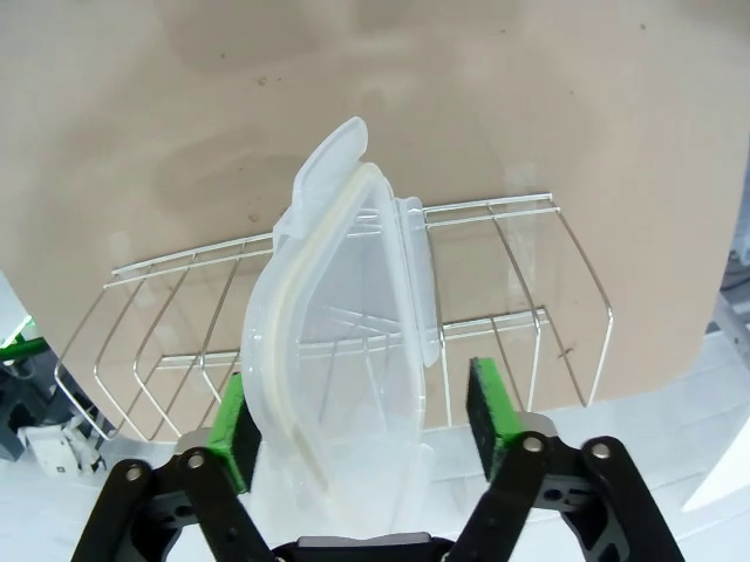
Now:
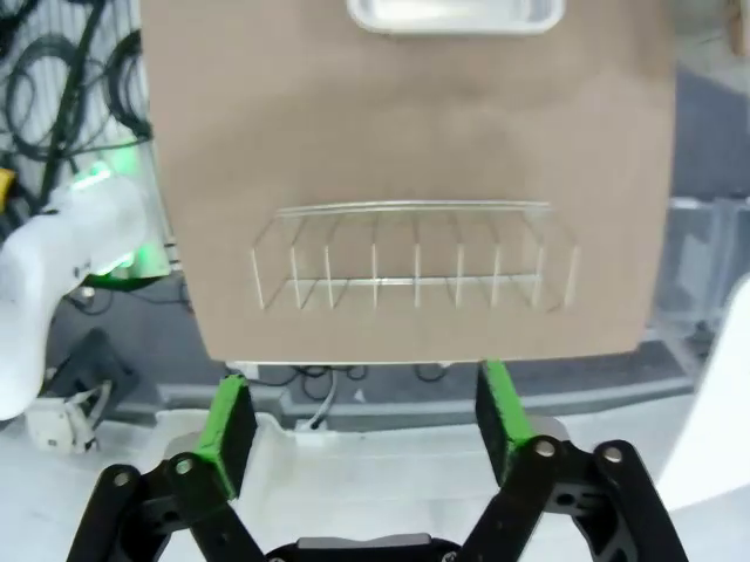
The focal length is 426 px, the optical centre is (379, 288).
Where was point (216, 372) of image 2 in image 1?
hidden
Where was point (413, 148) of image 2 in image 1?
[274, 133]
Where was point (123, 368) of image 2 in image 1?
hidden
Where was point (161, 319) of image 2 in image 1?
hidden
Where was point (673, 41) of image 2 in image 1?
out of view
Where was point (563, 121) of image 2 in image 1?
[559, 33]
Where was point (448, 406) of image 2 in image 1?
hidden
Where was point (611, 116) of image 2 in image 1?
[648, 19]
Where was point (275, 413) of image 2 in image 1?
hidden
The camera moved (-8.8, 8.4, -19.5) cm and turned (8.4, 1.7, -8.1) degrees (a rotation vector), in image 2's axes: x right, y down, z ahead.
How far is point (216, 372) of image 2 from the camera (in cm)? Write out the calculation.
Same point in image 1: hidden, so can't triangulate
Depth by eye ≈ 182.0 cm
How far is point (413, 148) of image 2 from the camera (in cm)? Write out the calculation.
Same point in image 1: (274, 133)
Lens distortion: too large to triangulate
Depth by eye ≈ 42.2 cm
